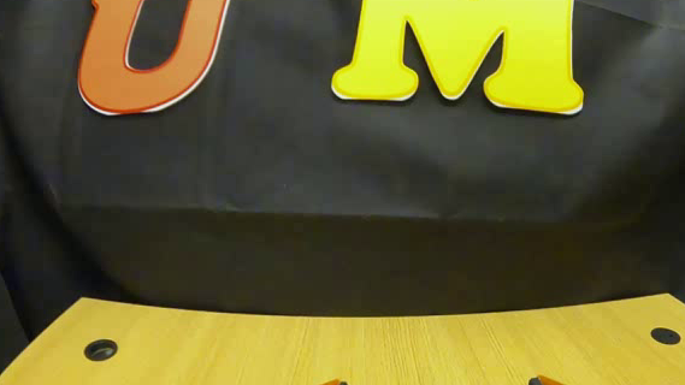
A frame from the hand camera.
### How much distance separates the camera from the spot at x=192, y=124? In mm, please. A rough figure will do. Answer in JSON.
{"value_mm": 500}

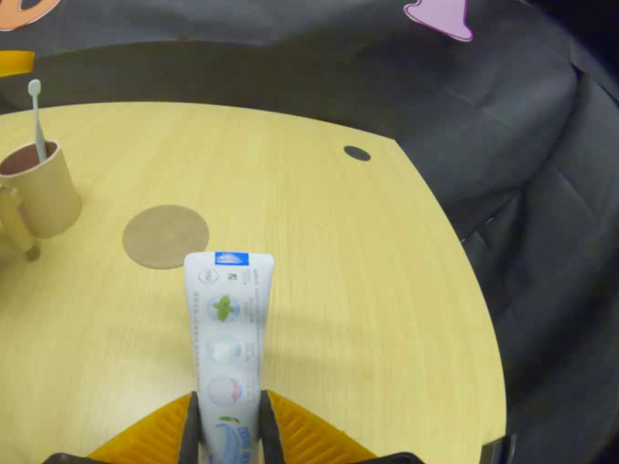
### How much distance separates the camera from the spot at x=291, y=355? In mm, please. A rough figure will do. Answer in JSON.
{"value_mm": 229}

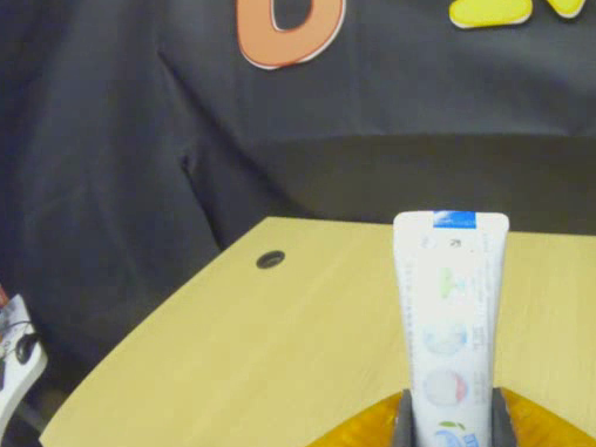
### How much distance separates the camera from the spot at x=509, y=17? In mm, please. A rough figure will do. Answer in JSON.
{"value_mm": 380}

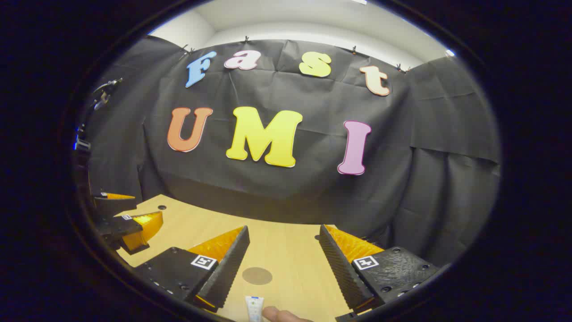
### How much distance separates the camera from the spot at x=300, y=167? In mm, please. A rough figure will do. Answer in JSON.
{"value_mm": 703}

